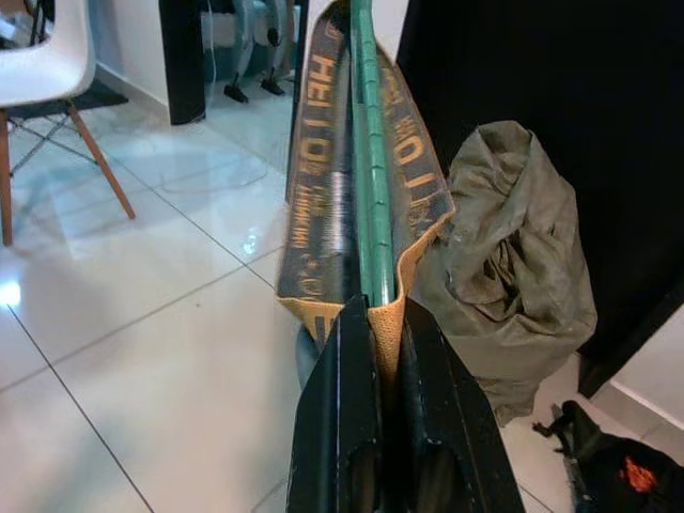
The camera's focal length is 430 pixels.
- Pixel (90, 392) is how far from the camera in cm? Format: JSON
- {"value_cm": 94.5}
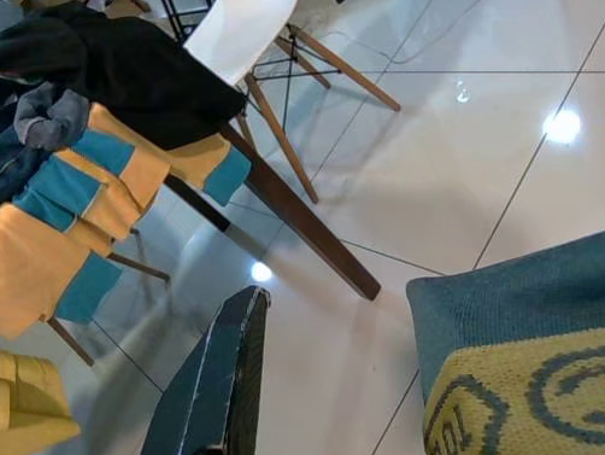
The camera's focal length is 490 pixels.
- Pixel (588, 91) is how far from the camera in cm? Format: JSON
- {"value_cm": 103.0}
